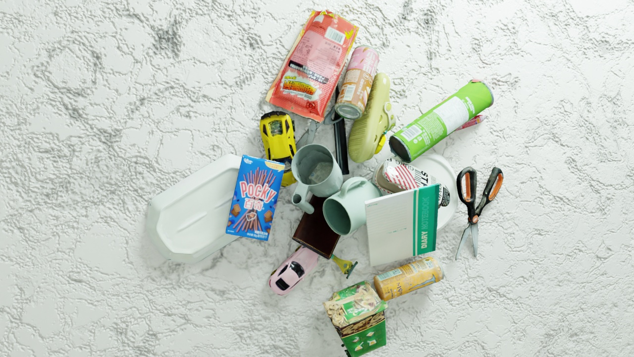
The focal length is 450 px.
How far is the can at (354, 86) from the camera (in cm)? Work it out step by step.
Edge pixels: (369, 46), (345, 118)
Real size ≈ 15.0 cm
Apparent size = √((369 - 345)² + (118 - 46)²) = 76 px
Distance = focal length · real size / apparent size = 450 · 15.0 / 76 = 88.8 cm
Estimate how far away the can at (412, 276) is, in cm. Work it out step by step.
Edge pixels: (376, 290), (440, 266)
Real size ≈ 14.9 cm
Apparent size = √((440 - 376)² + (290 - 266)²) = 68 px
Distance = focal length · real size / apparent size = 450 · 14.9 / 68 = 98.6 cm
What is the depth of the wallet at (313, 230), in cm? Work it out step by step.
Edge pixels: (325, 198), (302, 245)
Real size ≈ 11.0 cm
Apparent size = √((325 - 302)² + (245 - 198)²) = 52 px
Distance = focal length · real size / apparent size = 450 · 11.0 / 52 = 95.2 cm
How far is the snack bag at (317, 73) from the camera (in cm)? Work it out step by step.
Edge pixels: (332, 12), (292, 112)
Real size ≈ 21.3 cm
Apparent size = √((332 - 292)² + (112 - 12)²) = 108 px
Distance = focal length · real size / apparent size = 450 · 21.3 / 108 = 88.8 cm
